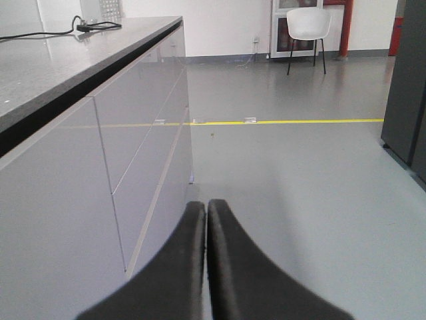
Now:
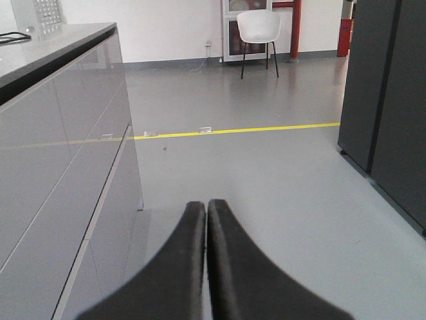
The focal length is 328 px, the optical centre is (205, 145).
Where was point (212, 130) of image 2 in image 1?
[257, 120]
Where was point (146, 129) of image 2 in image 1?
[195, 117]
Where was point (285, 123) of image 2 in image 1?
[329, 117]
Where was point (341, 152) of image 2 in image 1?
[384, 145]
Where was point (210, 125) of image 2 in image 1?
[255, 116]
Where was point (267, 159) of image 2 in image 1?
[309, 149]
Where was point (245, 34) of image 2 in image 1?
[294, 31]
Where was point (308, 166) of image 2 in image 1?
[349, 156]
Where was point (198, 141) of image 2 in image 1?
[243, 129]
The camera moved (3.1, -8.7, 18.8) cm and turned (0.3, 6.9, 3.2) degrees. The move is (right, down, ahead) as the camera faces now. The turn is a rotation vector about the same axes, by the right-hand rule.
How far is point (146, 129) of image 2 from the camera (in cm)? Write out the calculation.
In image 1: (195, 117)
Lens distortion: small
With the camera's turn undone = (195, 117) rotated by (-0.3, -6.9, -3.2) degrees = (154, 120)
Disparity in y = 120 - 129 = -9 px, too small to triangulate
Depth ~ 270.0 cm
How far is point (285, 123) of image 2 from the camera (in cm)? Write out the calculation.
In image 1: (329, 117)
Lens distortion: small
With the camera's turn undone = (329, 117) rotated by (-0.3, -6.9, -3.2) degrees = (284, 114)
Disparity in y = 114 - 123 = -9 px, too small to triangulate
Depth ~ 266.0 cm
